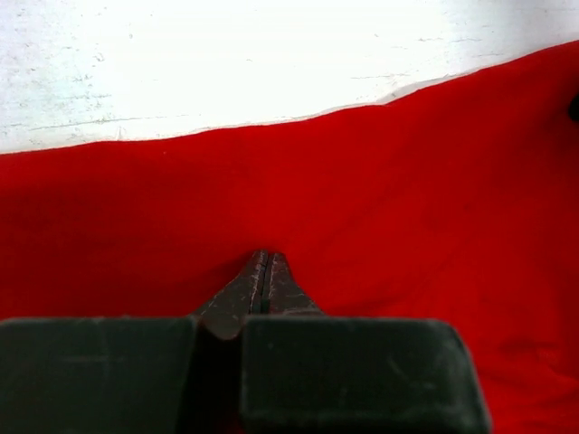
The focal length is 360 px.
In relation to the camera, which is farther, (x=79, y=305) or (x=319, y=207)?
(x=319, y=207)

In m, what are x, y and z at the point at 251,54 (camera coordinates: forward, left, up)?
(0.148, 0.013, 0.069)

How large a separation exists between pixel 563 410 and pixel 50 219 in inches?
10.57

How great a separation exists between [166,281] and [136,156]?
4.7 cm

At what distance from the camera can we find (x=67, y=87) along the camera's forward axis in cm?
12.6

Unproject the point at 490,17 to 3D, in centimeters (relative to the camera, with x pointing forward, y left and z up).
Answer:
(19.1, -11.3, 11.0)

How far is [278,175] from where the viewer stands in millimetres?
147

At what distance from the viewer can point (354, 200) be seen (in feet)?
0.52

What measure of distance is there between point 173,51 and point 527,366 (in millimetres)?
231

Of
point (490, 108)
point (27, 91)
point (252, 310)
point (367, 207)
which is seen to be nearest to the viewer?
point (252, 310)

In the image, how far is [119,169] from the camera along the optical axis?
126mm

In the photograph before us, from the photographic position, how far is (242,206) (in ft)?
0.46

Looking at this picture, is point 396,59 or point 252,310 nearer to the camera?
point 252,310

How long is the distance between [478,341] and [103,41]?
0.707 ft

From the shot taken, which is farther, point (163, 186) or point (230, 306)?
point (163, 186)

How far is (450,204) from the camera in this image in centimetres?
17.7

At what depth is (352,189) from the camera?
158 mm

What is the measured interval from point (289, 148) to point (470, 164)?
99mm

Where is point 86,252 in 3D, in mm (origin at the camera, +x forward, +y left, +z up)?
(123, 69, -11)

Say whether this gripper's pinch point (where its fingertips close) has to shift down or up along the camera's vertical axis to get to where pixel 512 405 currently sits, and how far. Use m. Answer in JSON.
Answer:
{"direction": "down", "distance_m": 0.082}

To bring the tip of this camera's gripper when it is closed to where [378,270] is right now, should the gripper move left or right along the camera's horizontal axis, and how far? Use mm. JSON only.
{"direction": "right", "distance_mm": 49}

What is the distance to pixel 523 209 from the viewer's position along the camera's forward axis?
0.19 meters

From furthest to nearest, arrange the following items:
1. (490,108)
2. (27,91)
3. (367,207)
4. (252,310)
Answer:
(490,108) > (367,207) > (27,91) > (252,310)

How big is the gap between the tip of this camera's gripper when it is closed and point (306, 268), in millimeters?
16

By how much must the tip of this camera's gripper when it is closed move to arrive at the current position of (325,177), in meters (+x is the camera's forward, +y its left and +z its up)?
(0.004, -0.024, 0.035)

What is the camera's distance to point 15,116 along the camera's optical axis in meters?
0.12

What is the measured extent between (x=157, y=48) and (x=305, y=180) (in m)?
0.08
